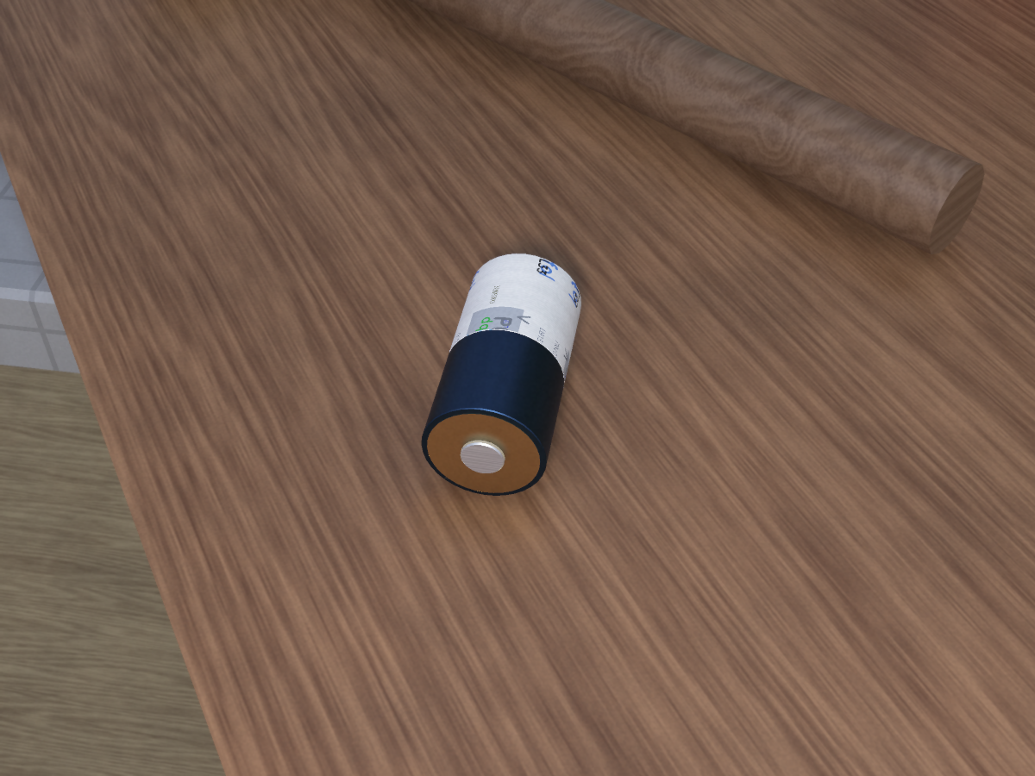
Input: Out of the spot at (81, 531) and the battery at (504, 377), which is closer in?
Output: Going with the battery at (504, 377).
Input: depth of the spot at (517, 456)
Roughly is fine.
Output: Estimated at 247mm.
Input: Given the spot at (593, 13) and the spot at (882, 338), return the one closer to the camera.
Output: It's the spot at (882, 338).
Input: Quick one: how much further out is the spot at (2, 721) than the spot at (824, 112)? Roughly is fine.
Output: Close to 717mm.
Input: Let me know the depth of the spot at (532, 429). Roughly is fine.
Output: I'd say 242mm.
